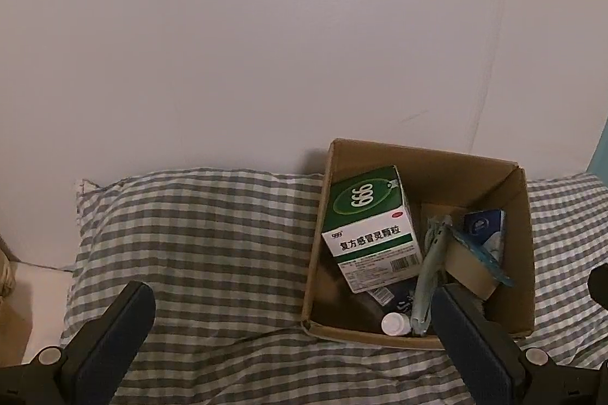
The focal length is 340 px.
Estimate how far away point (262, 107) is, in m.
0.388
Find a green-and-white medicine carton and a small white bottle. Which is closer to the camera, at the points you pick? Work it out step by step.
Green-and-white medicine carton: at (374, 229), depth ~ 27.3 cm
Small white bottle: at (394, 323), depth ~ 24.6 cm
Depths: 24.6 < 27.3
Answer: small white bottle
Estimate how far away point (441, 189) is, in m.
0.372
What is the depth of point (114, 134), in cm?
39.3
